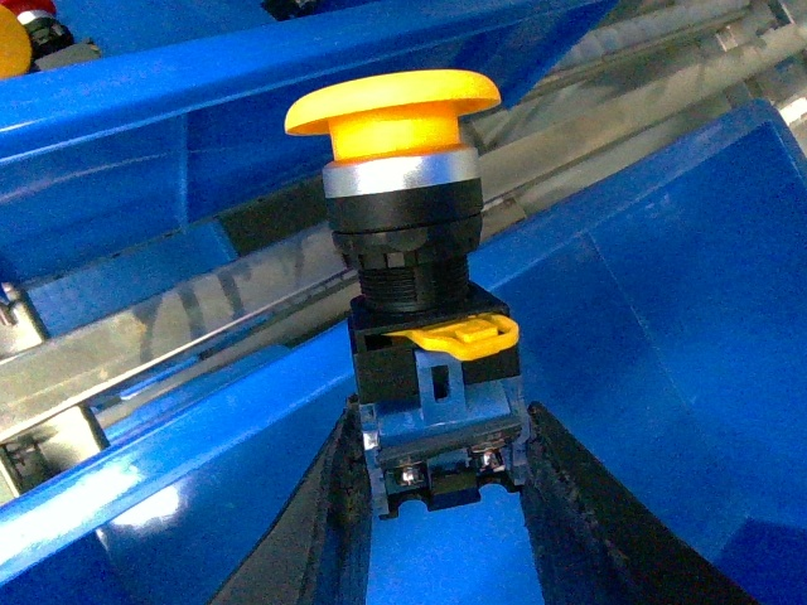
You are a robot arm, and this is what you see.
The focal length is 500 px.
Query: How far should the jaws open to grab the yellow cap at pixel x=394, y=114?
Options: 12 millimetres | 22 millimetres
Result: 12 millimetres
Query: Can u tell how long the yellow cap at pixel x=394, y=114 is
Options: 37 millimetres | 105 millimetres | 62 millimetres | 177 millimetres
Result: 37 millimetres
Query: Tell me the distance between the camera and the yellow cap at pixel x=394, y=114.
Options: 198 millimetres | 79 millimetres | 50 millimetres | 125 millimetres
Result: 79 millimetres
